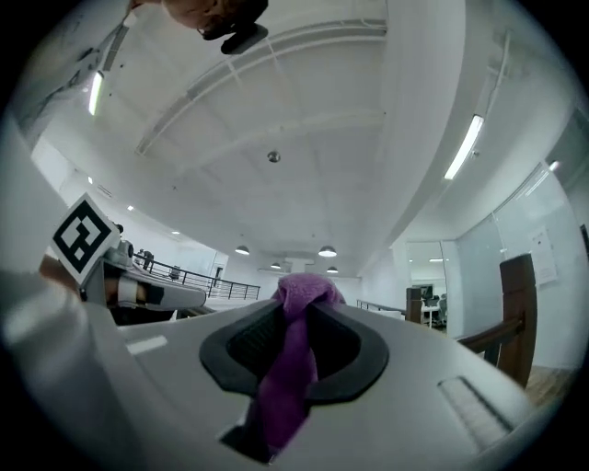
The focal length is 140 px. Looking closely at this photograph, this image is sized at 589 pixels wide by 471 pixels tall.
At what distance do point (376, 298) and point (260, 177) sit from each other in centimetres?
461.7

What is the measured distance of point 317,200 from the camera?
149.28 inches

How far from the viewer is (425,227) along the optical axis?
8.154 ft

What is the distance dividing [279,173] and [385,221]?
8.078ft

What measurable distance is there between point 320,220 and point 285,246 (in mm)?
2947

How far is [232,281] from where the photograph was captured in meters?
6.005

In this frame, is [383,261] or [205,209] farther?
[205,209]

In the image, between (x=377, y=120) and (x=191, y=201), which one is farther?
(x=191, y=201)

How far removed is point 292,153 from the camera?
2528 millimetres

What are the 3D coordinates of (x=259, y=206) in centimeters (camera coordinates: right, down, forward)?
(-129.8, -84.7, 443.4)

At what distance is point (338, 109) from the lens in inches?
63.72

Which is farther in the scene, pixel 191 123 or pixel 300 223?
pixel 300 223

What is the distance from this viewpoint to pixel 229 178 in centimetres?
336.0

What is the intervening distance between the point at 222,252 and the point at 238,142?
4704 mm

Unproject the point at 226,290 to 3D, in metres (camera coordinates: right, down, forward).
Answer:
(-3.376, 2.758, 5.824)

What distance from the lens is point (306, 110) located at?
1709 mm

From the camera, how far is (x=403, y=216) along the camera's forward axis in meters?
1.505
